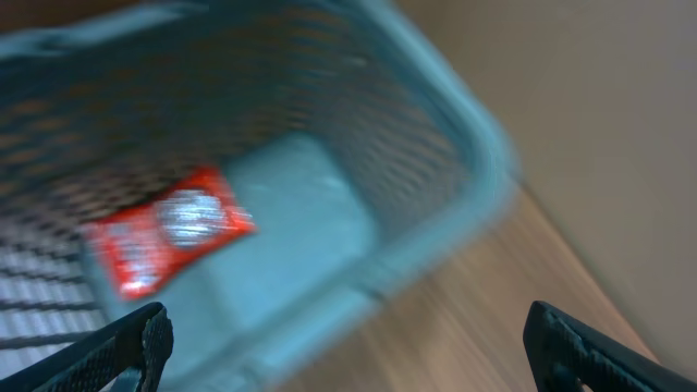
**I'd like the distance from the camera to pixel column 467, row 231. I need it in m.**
approximately 0.263 m

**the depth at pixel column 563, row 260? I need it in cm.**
approximately 58.1 cm

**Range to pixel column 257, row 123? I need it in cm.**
approximately 46.1 cm

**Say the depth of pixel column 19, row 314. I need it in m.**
approximately 0.290 m

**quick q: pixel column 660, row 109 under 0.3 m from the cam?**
no

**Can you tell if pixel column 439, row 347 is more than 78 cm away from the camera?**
no

